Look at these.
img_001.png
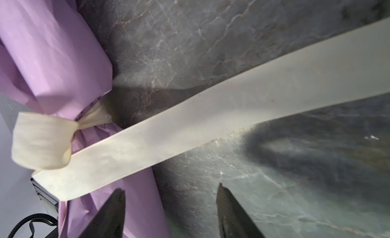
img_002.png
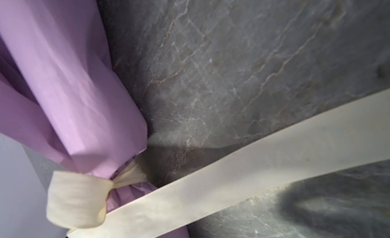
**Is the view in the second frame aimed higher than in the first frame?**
yes

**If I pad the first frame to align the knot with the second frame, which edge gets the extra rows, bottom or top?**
top

